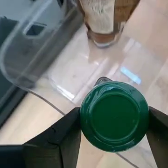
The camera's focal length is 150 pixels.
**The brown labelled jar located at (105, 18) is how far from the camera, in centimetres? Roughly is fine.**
About 17 cm.

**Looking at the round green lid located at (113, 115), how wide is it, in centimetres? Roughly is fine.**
About 4 cm.

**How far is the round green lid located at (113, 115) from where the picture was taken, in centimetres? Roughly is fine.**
About 9 cm.

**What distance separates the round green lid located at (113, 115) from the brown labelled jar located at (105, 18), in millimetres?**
About 128 mm.

